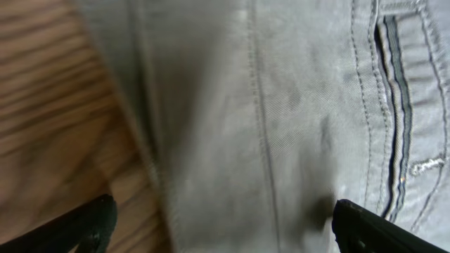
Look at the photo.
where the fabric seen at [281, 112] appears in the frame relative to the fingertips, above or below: above
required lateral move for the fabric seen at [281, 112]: right
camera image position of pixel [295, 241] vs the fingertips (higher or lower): lower
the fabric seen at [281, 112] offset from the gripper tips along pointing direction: 25 millimetres
